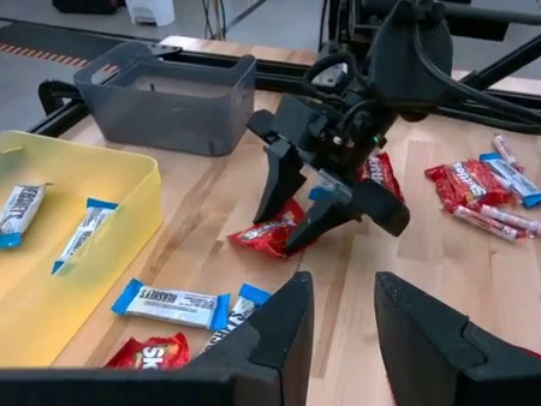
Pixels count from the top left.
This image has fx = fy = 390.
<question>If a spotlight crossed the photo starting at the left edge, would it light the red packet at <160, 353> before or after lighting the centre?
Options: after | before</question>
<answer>before</answer>
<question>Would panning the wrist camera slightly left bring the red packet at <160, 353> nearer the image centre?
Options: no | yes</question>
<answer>yes</answer>
